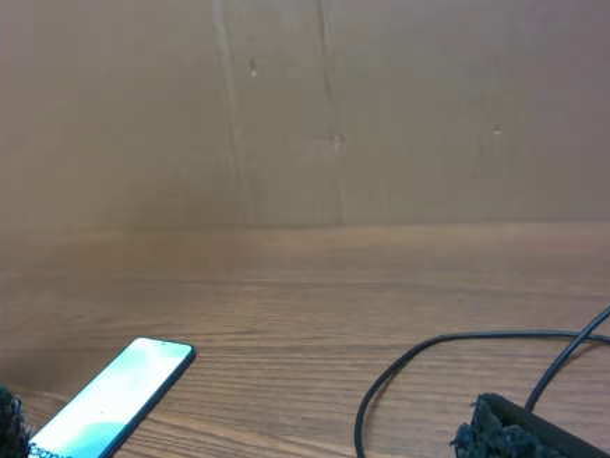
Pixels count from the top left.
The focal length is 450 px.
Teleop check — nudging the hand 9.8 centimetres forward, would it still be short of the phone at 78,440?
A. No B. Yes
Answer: B
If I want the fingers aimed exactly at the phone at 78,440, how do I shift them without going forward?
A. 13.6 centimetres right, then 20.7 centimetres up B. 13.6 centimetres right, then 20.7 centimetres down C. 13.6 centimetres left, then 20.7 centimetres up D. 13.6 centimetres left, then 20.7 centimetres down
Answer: D
